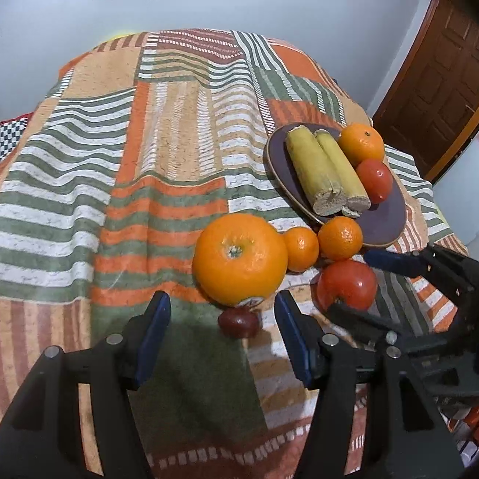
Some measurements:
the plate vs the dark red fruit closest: dark red fruit
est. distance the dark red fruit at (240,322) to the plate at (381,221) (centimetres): 20
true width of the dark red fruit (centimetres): 3
